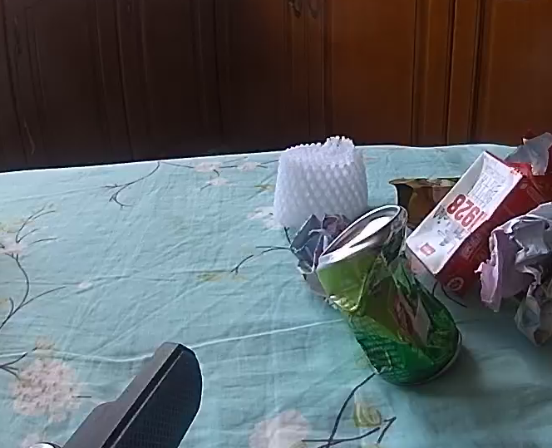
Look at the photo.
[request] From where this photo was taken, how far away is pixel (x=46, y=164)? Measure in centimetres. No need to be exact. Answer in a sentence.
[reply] In camera coordinates, pixel (x=46, y=164) has a depth of 145 cm.
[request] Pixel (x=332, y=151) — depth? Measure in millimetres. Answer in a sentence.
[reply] Measured from the camera, pixel (x=332, y=151) is 456 mm away.
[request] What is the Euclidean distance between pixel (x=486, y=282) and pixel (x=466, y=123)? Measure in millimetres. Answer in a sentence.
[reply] The distance from pixel (x=486, y=282) to pixel (x=466, y=123) is 912 mm.
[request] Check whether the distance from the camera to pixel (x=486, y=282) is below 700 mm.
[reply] yes
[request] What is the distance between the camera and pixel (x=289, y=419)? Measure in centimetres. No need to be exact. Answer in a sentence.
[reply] Pixel (x=289, y=419) appears at a camera distance of 27 cm.
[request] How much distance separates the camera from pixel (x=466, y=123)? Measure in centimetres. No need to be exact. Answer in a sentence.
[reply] The distance between the lens and pixel (x=466, y=123) is 111 cm.
